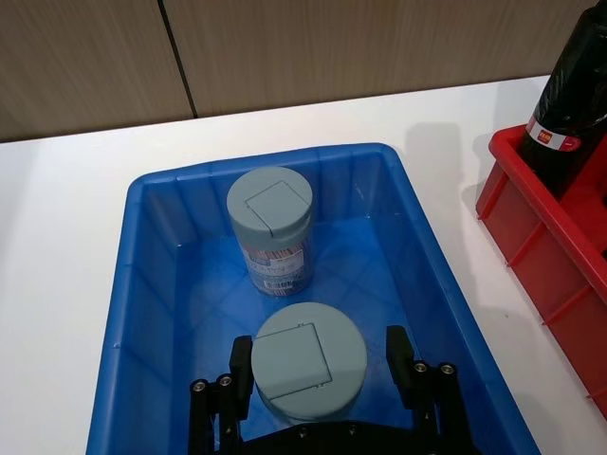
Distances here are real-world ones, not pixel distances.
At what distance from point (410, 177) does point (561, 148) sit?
12.9cm

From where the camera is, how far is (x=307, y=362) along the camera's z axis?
149mm

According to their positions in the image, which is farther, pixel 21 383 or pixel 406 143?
pixel 406 143

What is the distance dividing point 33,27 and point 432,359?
0.390 metres

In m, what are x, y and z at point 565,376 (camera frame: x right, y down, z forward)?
(0.161, 0.095, 0.229)

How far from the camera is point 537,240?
24.2 centimetres

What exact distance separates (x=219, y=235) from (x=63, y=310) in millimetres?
119

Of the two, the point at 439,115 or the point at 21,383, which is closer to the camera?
the point at 21,383

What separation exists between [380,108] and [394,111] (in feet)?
0.048

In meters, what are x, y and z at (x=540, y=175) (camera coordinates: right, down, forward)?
(0.153, -0.031, 0.242)

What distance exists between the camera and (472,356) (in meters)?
0.164

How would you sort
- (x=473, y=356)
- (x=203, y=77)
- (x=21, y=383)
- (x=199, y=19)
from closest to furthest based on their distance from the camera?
(x=473, y=356), (x=21, y=383), (x=199, y=19), (x=203, y=77)

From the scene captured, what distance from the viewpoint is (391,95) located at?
417 millimetres

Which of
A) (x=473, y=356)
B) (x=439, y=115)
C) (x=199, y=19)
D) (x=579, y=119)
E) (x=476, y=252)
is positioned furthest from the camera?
(x=439, y=115)

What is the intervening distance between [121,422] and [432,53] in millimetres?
410

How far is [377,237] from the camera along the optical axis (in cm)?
28.6

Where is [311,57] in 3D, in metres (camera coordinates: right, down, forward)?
(0.006, -0.165, 0.368)

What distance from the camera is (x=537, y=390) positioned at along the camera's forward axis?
0.225 metres

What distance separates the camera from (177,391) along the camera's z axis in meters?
0.218

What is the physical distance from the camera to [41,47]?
0.316 m

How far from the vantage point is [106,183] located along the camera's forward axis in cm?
33.5

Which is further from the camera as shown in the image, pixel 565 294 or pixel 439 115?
pixel 439 115

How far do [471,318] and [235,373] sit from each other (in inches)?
4.36
